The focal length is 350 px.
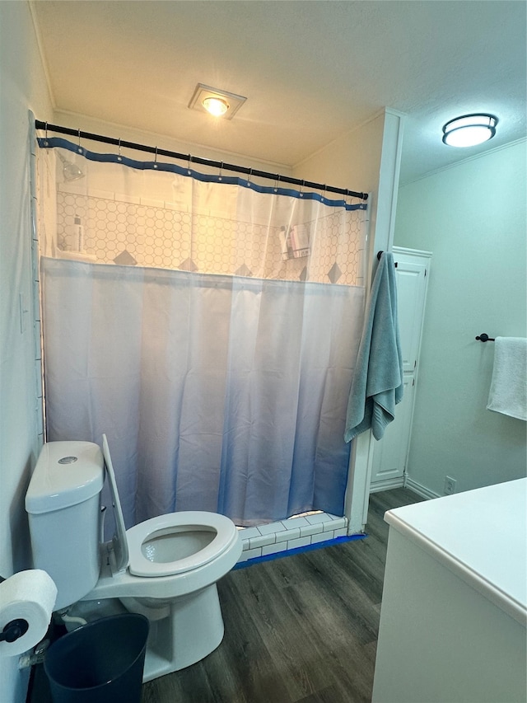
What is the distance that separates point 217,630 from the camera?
1.42m

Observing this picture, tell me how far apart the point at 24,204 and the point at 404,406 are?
2.57 meters

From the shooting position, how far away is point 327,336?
199 cm

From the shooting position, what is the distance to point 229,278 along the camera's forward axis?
5.69 ft

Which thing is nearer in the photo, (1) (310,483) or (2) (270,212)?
(2) (270,212)

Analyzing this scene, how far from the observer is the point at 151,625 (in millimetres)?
1404

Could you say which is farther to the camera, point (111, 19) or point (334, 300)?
point (334, 300)

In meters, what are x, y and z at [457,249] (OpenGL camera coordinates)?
(1.34, 0.71, -2.40)

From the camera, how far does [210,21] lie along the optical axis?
1.29 meters

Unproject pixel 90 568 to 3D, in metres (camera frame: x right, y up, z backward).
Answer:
(-0.57, -0.71, -1.14)

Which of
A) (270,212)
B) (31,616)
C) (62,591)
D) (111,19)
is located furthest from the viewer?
(270,212)

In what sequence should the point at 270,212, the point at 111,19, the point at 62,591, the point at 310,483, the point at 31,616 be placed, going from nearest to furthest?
the point at 31,616
the point at 62,591
the point at 111,19
the point at 270,212
the point at 310,483

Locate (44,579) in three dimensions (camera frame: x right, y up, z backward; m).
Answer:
(-0.44, -0.46, -0.69)

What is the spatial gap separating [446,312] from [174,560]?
7.48ft

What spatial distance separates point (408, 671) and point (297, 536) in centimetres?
114

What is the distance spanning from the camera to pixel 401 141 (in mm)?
1868

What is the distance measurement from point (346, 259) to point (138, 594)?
183 centimetres

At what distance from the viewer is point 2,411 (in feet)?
3.01

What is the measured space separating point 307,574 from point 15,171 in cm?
214

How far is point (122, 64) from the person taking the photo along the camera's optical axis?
61.0 inches

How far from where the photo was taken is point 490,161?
86.2 inches

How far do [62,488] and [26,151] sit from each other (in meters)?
1.19

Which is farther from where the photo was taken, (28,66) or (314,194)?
(314,194)
